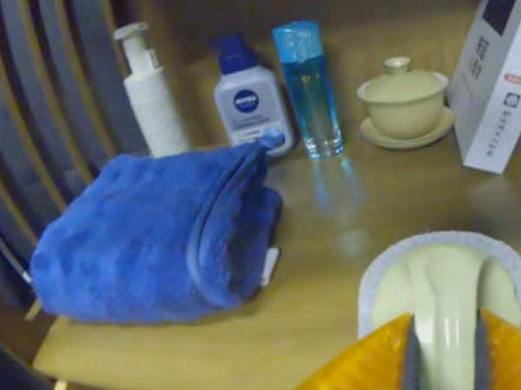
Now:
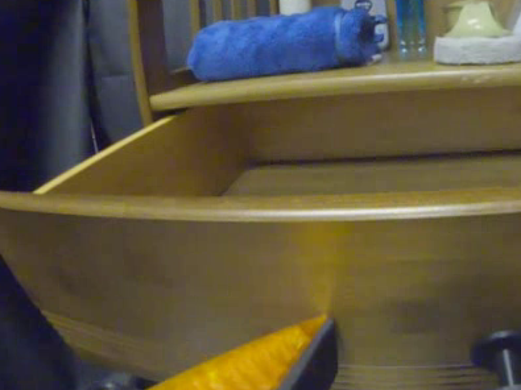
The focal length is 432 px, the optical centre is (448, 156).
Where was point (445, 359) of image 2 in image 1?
out of view
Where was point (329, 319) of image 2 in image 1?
out of view
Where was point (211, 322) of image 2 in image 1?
out of view
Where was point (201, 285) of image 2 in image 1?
out of view
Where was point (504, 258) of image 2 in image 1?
out of view
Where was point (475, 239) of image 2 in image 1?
out of view
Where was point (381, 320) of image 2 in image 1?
out of view
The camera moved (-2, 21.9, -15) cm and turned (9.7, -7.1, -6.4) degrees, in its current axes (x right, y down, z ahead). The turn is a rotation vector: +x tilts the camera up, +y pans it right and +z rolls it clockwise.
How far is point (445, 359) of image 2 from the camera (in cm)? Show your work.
Match in image 1: out of view, so can't triangulate
Depth by eye ≈ 15.0 cm
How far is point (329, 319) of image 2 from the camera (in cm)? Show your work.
Match in image 1: out of view, so can't triangulate
Depth by eye ≈ 14.0 cm
